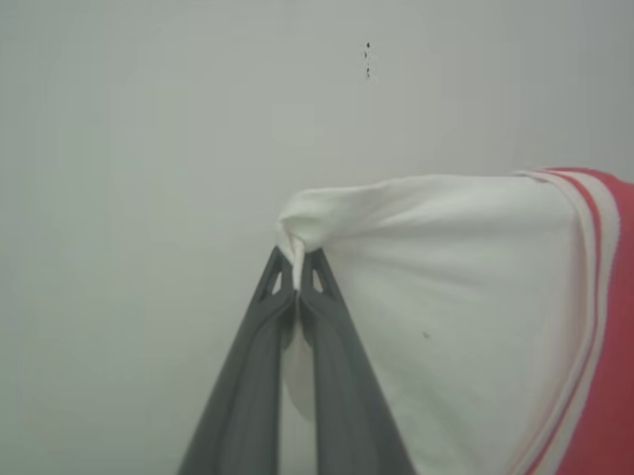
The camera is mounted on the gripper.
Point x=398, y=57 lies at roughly 473 millimetres from the camera.
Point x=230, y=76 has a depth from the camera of 462 millimetres.
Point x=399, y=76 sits 484 millimetres from the camera.
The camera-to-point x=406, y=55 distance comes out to 472 millimetres.
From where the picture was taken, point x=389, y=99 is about 496 millimetres away.
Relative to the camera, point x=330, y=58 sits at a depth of 462 millimetres.
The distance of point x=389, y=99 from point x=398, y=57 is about 60 millimetres.
